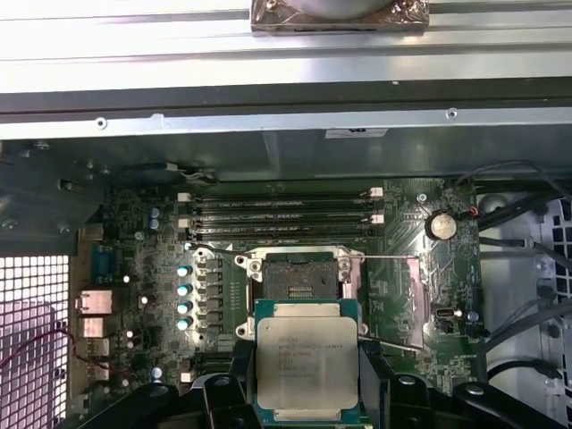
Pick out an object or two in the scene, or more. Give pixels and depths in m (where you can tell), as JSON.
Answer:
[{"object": "cpu", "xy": [306, 358], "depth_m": 0.149}, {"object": "coin battery", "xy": [440, 224], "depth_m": 0.276}, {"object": "thin wire lever", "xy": [392, 256]}]

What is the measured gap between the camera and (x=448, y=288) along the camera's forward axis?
0.278 meters

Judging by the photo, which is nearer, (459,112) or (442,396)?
(442,396)

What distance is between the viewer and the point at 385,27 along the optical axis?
12.43 inches

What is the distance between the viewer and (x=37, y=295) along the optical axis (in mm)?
217

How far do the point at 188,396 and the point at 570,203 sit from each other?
30.2 centimetres

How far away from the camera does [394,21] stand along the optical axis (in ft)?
1.022

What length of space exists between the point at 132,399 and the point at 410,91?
0.466 ft

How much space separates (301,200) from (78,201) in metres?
0.156

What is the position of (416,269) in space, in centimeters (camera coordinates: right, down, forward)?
(10.4, 4.0, 27.9)

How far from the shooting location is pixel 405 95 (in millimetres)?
137

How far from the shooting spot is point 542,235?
294mm

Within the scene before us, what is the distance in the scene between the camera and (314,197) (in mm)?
284

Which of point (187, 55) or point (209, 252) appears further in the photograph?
point (187, 55)

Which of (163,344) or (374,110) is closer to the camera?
(374,110)

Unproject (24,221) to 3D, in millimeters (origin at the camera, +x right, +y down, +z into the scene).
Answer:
(-137, 1, 185)

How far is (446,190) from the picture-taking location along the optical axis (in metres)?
0.284

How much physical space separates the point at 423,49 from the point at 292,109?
24.3 cm
